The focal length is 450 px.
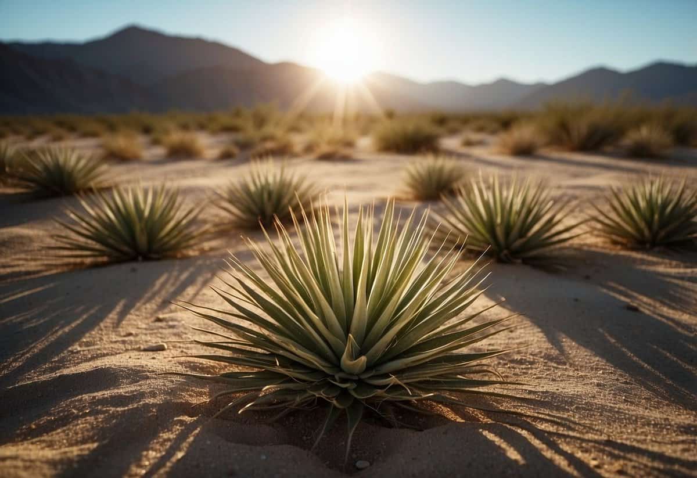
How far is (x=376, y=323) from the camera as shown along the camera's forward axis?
7.49ft

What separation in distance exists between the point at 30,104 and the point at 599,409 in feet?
221

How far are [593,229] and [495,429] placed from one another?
380cm

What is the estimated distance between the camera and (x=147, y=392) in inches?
95.8

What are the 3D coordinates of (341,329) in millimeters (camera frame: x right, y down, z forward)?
(-36, 453, 2258)

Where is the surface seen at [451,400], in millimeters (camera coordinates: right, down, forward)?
(509, 802, 2240)

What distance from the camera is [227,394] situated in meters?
2.48

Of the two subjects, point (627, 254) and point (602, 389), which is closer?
point (602, 389)

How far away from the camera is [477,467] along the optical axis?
1.94 metres

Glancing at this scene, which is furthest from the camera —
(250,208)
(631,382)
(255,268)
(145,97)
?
(145,97)

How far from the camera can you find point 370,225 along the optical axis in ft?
7.16

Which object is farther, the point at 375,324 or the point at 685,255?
the point at 685,255

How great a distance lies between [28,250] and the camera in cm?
562

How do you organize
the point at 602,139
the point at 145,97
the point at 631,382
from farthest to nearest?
the point at 145,97 > the point at 602,139 > the point at 631,382

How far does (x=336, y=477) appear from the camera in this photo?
195 cm

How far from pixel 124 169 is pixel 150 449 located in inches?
465

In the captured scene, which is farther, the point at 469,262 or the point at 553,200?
the point at 553,200

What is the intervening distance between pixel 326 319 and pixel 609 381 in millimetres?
1821

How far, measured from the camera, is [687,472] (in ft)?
6.15

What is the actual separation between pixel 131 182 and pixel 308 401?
8741mm

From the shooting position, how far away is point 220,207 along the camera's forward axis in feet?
19.7

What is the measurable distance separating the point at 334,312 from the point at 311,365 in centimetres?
29

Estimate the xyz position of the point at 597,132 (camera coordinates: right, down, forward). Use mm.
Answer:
(7322, -3144, 13273)
